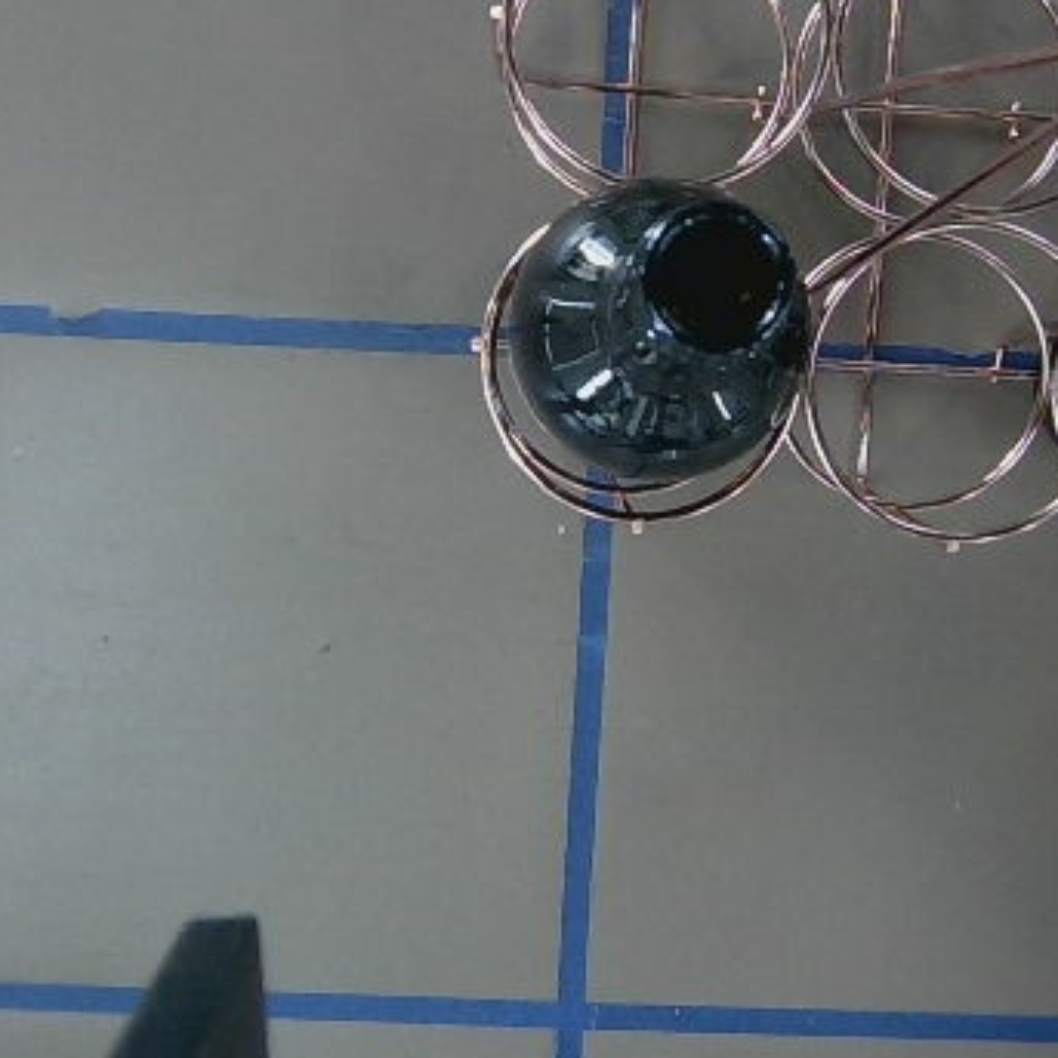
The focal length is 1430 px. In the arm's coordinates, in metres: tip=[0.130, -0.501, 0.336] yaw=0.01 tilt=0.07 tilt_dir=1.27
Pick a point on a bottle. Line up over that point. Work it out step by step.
Bottle: at (655, 306)
Where the gripper would land: (602, 557)
Offset right in the image ≈ 0.003 m
Offset up in the image ≈ 0.075 m
Image right, in the arm's axes = (cos(yaw), sin(yaw)) = (cos(0.01), sin(0.01)) = (1.000, 0.010)
Image up, in the arm's axes = (-sin(yaw), cos(yaw)) = (-0.010, 1.000)
Move = offset right * image right + offset up * image up = 0.003 * (1.000, 0.010) + 0.075 * (-0.010, 1.000) = (0.002, 0.075) m
New position = tip + move = (0.130, -0.501) + (0.002, 0.075) = (0.132, -0.426) m
Length of the move = sqrt(0.002^2 + 0.075^2) = 0.075 m
Lined up already (within 0.02 m)? 0.075 >= 0.02, so no
